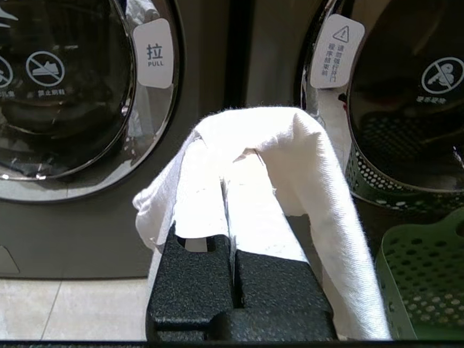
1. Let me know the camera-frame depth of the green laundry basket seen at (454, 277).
roughly 66 centimetres
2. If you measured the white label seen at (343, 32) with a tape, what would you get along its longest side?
roughly 9 centimetres
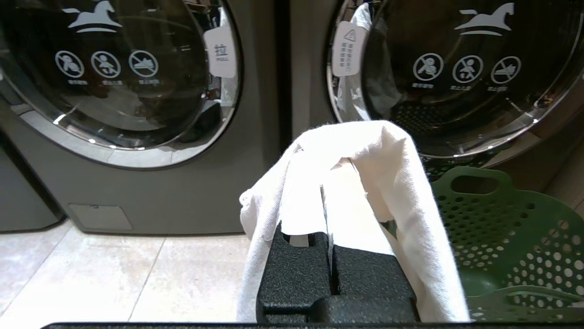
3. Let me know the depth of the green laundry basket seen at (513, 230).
roughly 72 centimetres
